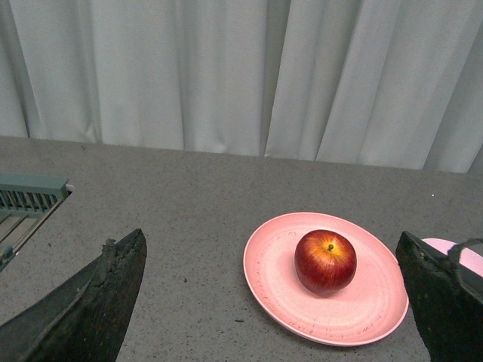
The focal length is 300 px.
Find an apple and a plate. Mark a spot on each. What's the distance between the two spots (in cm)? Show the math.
Apple: pixel (326, 259), depth ≈ 37.0 cm
Plate: pixel (358, 316), depth ≈ 38.2 cm
Difference in the image plane ≈ 8.8 cm
Depth difference = 38.2 − 37.0 = 1.2 cm
Straight-line distance = √(difference in the image plane² + depth difference²) = √(8.8² + 1.2²) = 8.9 cm
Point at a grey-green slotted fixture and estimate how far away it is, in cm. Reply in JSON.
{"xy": [31, 197], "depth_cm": 59.2}
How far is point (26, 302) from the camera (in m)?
0.379
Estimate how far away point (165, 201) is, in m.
0.566
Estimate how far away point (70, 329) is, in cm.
6.3
